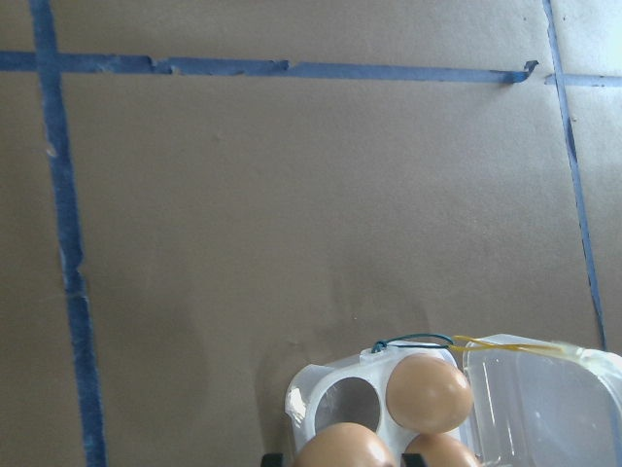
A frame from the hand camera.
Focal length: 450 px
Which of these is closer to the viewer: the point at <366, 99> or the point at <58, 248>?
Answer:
the point at <58, 248>
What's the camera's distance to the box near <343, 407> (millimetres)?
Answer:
about 253 mm
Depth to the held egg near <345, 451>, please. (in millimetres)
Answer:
about 162 mm
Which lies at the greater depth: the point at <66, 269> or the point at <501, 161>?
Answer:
the point at <501, 161>
